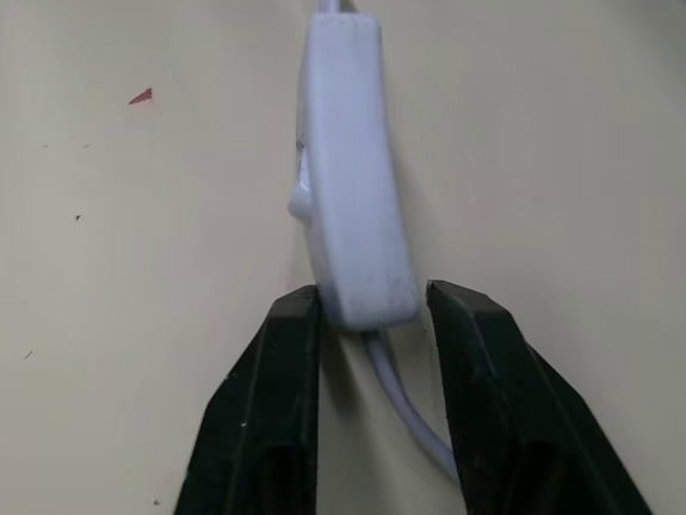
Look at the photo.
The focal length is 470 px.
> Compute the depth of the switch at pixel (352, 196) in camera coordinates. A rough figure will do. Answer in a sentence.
The camera is separated from the switch at pixel (352, 196) by 0.08 m.
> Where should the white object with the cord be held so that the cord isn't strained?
By the sides of its casing
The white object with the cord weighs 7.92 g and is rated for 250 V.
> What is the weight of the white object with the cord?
7.92 g
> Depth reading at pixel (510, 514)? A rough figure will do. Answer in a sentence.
Pixel (510, 514) lies at roughly 0.07 m from the camera.
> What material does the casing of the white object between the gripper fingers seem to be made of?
Hard plastic
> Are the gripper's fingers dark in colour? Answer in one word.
Yes
